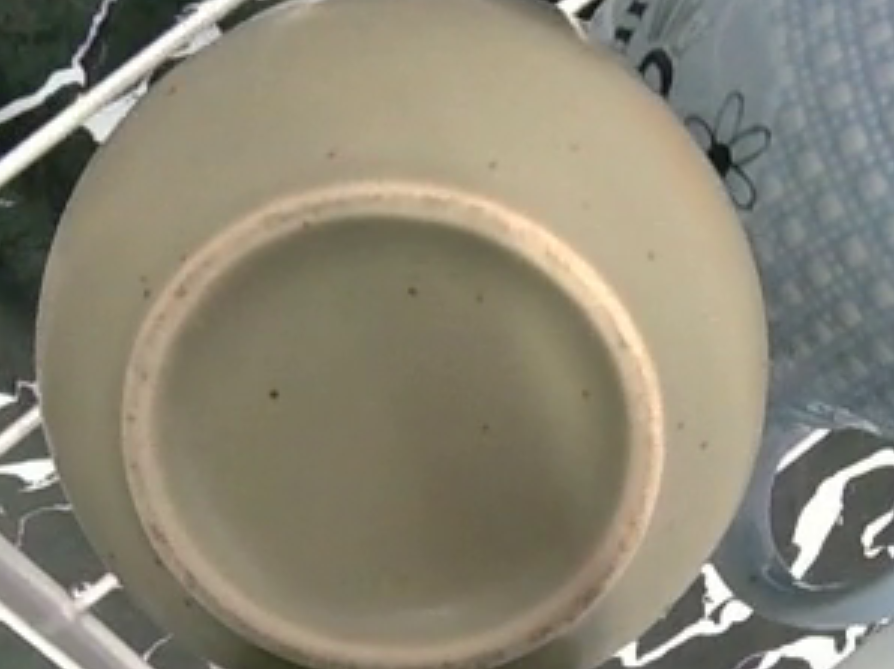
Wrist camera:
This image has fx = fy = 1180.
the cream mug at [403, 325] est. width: 6.0 cm
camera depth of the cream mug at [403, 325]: 8.8 cm
